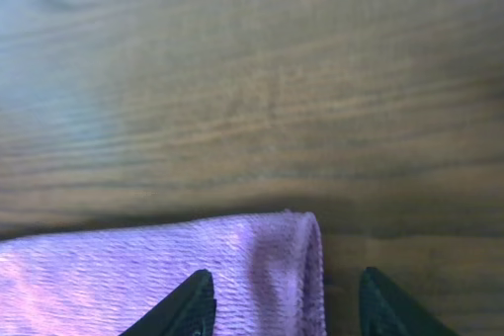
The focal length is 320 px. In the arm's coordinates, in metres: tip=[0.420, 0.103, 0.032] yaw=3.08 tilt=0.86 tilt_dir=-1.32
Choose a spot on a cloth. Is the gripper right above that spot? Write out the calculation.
Cloth: pixel (63, 288)
Where the gripper would land: (295, 295)
Offset right in the picture ~ -0.105 m
Offset up in the picture ~ 0.003 m
Picture right, in the arm's axes = (cos(yaw), sin(yaw)) = (cos(3.08), sin(3.08)) = (-0.998, 0.062)
Picture up, in the arm's axes = (-sin(yaw), cos(yaw)) = (-0.062, -0.998)
Move = offset right * picture right + offset up * picture up = -0.105 * (-0.998, 0.062) + 0.003 * (-0.062, -0.998) = (0.105, -0.010) m
New position = tip + move = (0.420, 0.103) + (0.105, -0.010) = (0.525, 0.093) m
Distance to move = sqrt(0.105**2 + (-0.010)**2) = 0.105 m
Lined up (within 0.02 m)? 0.105 >= 0.02, so no
